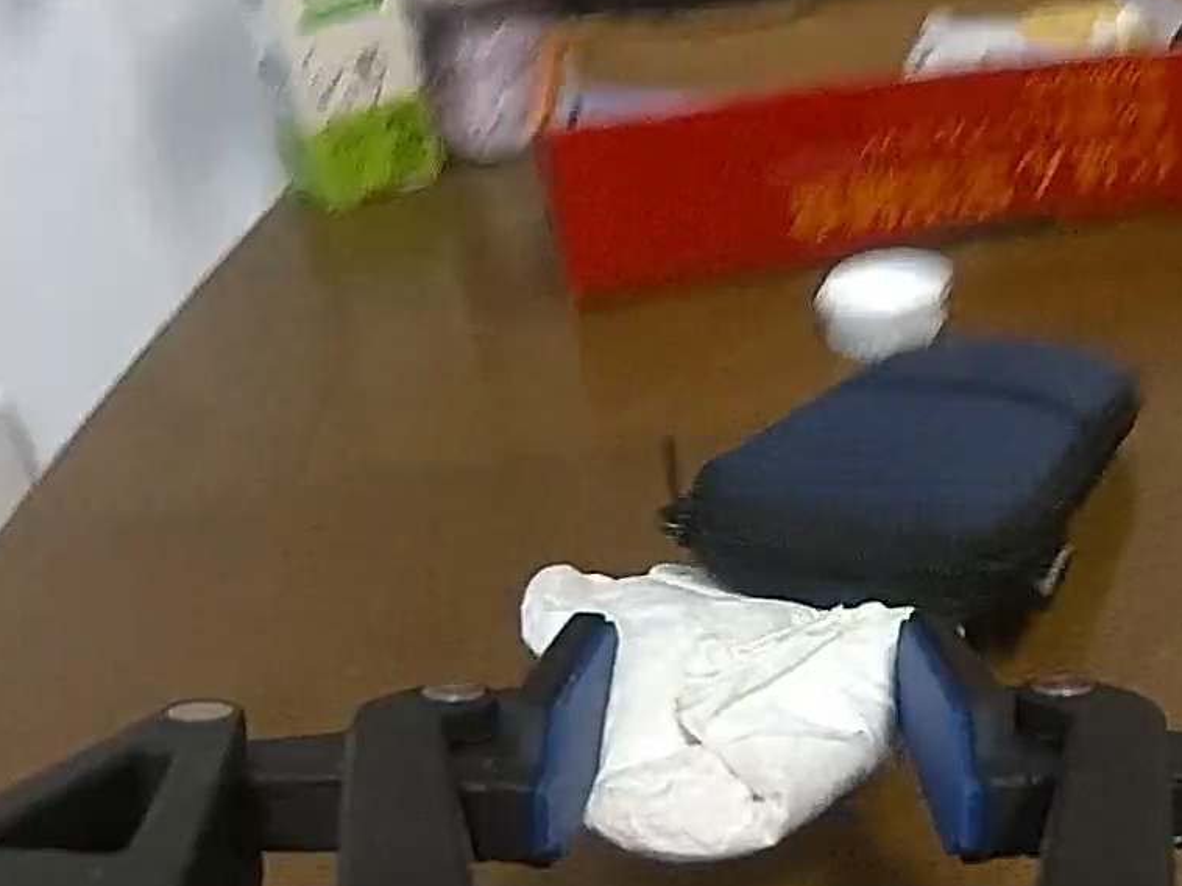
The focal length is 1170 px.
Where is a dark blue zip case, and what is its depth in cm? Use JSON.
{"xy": [920, 476], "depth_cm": 23.5}
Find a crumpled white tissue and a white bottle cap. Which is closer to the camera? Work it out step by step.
Crumpled white tissue: pixel (729, 726), depth: about 13.1 cm
White bottle cap: pixel (884, 295), depth: about 37.2 cm
Comparison: 13.1 < 37.2
Closer: crumpled white tissue
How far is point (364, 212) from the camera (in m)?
0.599
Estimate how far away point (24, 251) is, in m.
0.777
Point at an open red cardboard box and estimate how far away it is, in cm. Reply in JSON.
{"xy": [920, 170], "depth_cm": 42.8}
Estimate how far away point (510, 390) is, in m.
0.380
